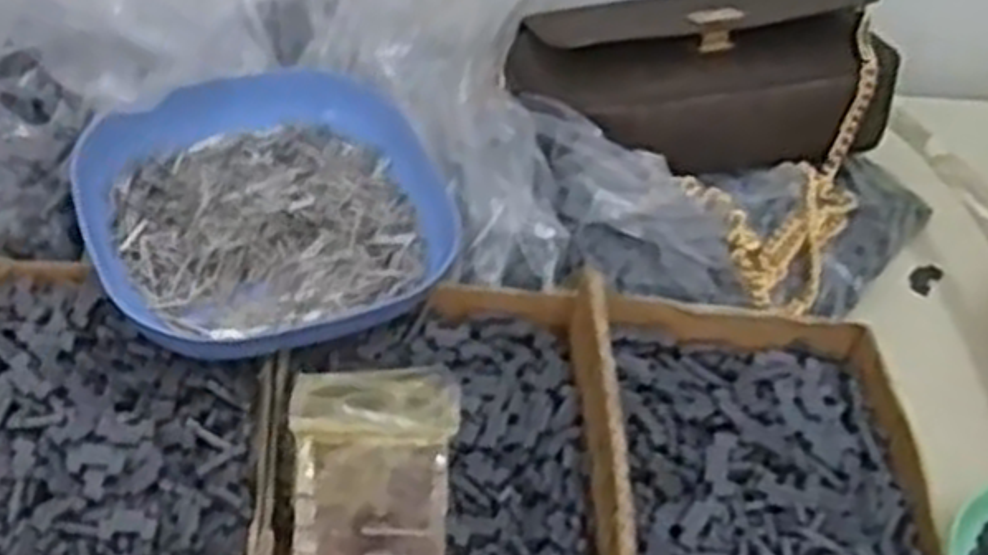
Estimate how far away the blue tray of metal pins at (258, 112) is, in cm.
52.1
